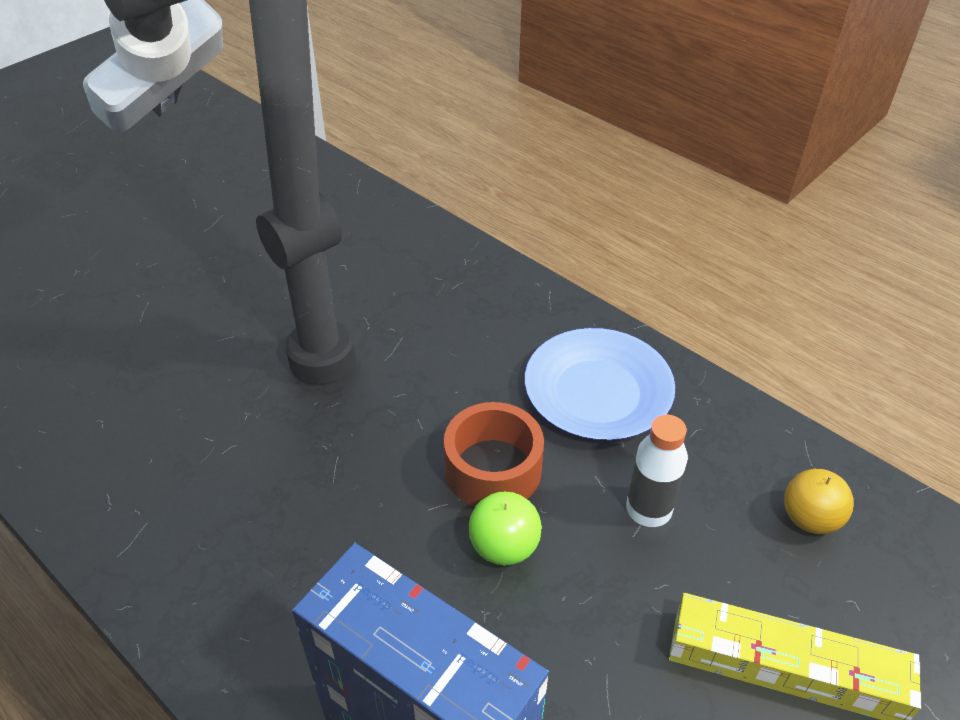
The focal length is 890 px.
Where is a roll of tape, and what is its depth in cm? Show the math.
Pixel: (486, 429)
Opposite edges: (444, 454), (542, 454)
Apparent span = 542 − 444 = 98 px
Physical span ≈ 9.3 cm
Depth = focal length × physical span ÷ apparent span = 890 × 9.3 ÷ 98 = 84.5 cm
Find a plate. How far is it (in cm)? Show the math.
Pixel: (599, 383)
Opposite edges: (525, 383), (674, 383)
Apparent span = 674 − 525 = 149 px
Physical span ≈ 15.9 cm
Depth = focal length × physical span ÷ apparent span = 890 × 15.9 ÷ 149 = 95.0 cm
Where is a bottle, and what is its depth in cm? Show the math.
Pixel: (658, 472)
Opposite edges: (634, 464), (682, 476)
Apparent span = √((682 − 634)² + (476 − 464)²) = 49 px
Physical span ≈ 4.4 cm
Depth = focal length × physical span ÷ apparent span = 890 × 4.4 ÷ 49 = 79.9 cm
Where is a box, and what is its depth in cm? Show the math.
Pixel: (796, 659)
Opposite edges: (674, 627), (919, 692)
Apparent span = √((919 − 674)² + (692 − 627)²) = 253 px
Physical span ≈ 19.3 cm
Depth = focal length × physical span ÷ apparent span = 890 × 19.3 ÷ 253 = 67.9 cm
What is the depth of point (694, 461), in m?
0.905
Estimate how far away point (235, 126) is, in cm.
132.9
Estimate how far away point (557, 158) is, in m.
2.382
